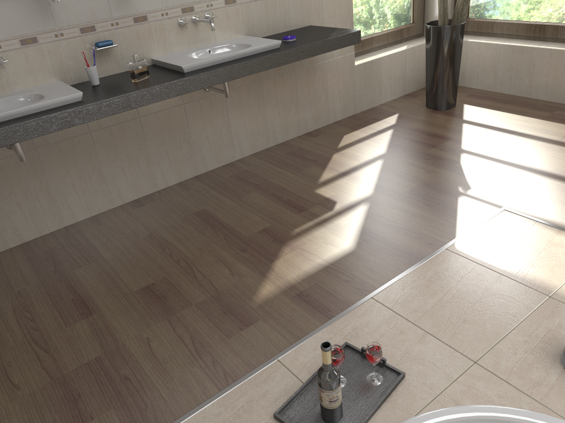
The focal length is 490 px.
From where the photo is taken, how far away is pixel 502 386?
161cm

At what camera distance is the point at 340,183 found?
3007mm

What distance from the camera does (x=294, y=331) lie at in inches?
76.3

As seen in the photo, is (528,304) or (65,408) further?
(528,304)

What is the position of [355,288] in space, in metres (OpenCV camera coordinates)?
(0.32, 0.33, 2.13)

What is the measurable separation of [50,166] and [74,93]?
600mm

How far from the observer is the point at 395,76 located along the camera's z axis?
4230 mm

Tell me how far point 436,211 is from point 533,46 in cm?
208

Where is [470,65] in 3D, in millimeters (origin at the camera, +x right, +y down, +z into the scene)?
(1643, -1281, 4278)

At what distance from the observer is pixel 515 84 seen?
403 centimetres

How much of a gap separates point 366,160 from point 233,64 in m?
1.12

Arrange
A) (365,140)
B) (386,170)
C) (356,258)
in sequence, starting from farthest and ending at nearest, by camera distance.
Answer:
1. (365,140)
2. (386,170)
3. (356,258)

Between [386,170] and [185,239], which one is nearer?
[185,239]

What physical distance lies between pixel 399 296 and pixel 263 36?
81.3 inches

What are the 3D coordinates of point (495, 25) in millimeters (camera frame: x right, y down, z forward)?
(1798, -1574, 4136)

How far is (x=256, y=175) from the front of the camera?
3243 millimetres

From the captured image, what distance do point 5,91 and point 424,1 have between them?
3.52 meters

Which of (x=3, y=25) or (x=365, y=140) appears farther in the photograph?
(x=365, y=140)

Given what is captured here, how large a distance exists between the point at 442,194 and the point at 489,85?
197 cm

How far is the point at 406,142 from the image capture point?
3452 mm

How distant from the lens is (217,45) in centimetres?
300

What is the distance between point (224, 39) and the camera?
3.13m

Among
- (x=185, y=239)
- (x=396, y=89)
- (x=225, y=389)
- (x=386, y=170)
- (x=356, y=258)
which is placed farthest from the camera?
(x=396, y=89)
